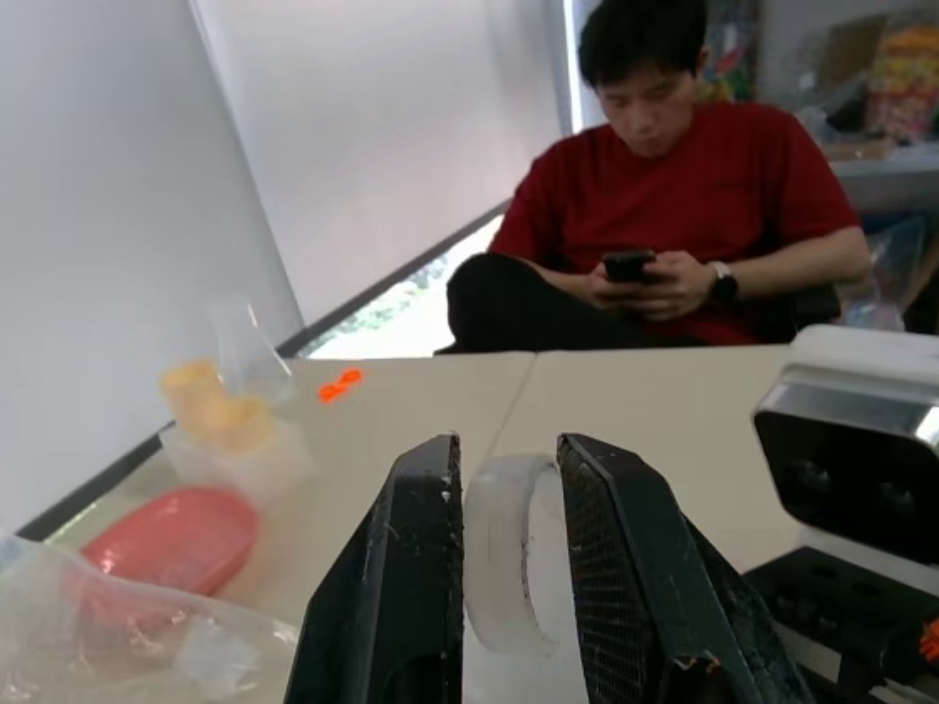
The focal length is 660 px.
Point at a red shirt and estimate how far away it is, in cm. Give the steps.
Pixel: (747, 188)
Endpoints: (500, 230), (826, 160)
Span in the image = √((826 - 500)² + (230 - 160)²) = 333 px
True span ≈ 54.8 cm
Depth = focal length · true span / span in the image = 660 · 54.8 / 333 = 108.6 cm
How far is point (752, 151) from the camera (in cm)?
106.1
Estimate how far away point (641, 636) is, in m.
0.062
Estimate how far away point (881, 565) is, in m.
0.156
